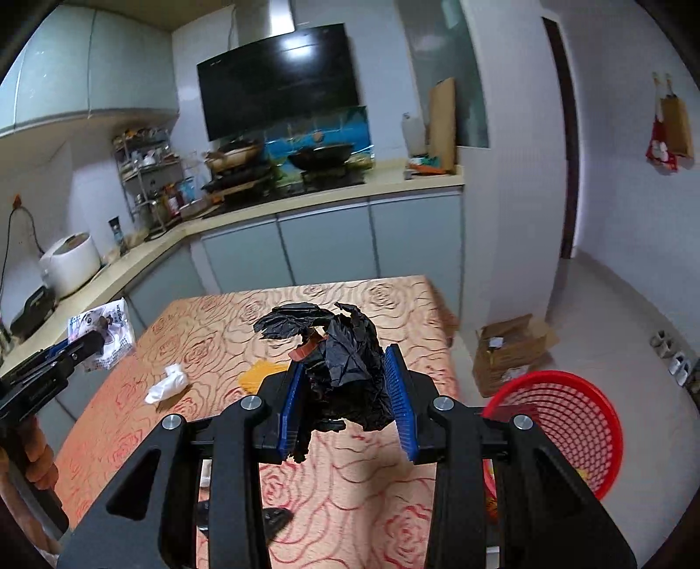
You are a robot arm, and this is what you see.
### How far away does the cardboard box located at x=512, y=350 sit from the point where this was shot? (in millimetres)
Its depth is about 854mm.

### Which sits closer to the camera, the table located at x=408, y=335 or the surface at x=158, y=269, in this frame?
Should be the table located at x=408, y=335.

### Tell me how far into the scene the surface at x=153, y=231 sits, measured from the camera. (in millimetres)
1047mm or so.

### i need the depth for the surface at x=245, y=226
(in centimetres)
I'd say 101.5cm.

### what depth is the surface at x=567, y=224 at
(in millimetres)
Its depth is about 1587mm.

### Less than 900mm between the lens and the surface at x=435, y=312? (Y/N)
Y

